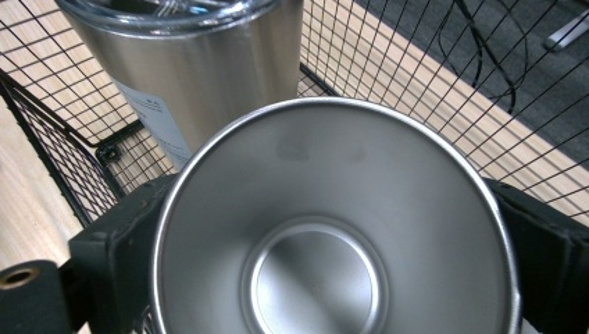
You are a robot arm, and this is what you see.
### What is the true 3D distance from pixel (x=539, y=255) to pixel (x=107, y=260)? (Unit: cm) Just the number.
8.8

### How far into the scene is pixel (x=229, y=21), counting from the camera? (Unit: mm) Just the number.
87

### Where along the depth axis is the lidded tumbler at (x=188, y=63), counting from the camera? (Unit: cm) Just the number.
9.4

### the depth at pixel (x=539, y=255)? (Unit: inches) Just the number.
2.5

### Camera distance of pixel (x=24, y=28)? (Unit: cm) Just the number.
31.6

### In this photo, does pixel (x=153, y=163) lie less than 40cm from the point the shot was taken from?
Yes

